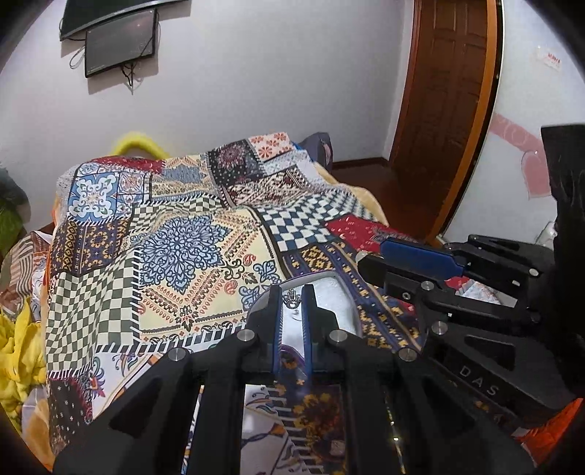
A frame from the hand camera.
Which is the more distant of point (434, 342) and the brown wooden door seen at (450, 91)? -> the brown wooden door seen at (450, 91)
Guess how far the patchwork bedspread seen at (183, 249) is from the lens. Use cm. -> 25.6 centimeters
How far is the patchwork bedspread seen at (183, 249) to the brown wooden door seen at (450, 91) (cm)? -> 194.0 centimeters
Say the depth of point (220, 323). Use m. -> 0.203 meters
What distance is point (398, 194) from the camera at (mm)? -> 1698 millimeters
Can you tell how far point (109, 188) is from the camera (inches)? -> 14.7 inches
